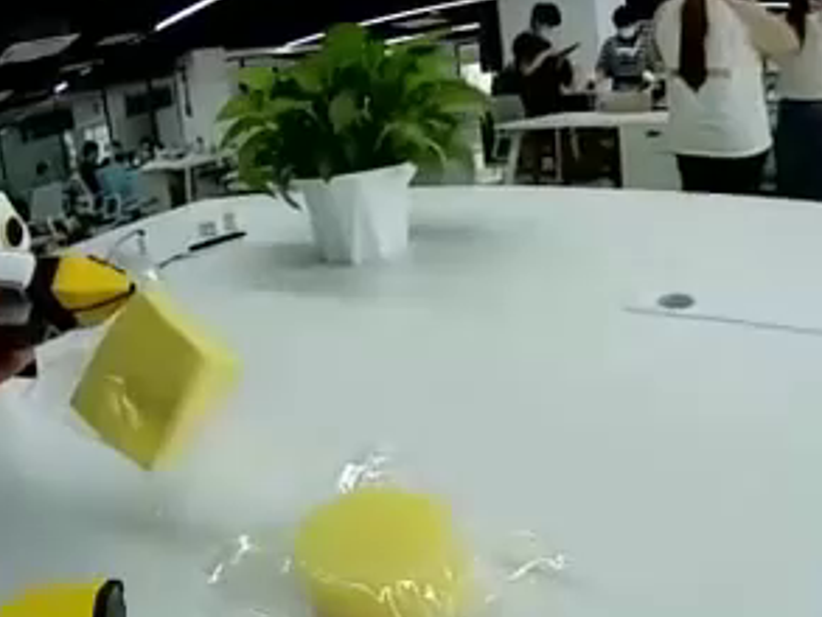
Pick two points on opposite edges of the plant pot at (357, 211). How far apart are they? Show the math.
True size ≈ 13.2 cm
Edge pixels: (313, 225), (407, 209)
Size in the image = sqrt((407 - 313)^2 + (225 - 209)^2) = 95 px
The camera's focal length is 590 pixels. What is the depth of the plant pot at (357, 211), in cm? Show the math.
Depth = focal length * true size / size in the image = 590 * 13.2 / 95 = 82.0 cm
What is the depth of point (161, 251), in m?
1.06
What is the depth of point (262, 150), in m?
0.75
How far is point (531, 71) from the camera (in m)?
4.17
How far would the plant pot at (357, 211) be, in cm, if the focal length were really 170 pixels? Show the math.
Depth = focal length * true size / size in the image = 170 * 13.2 / 95 = 23.6 cm
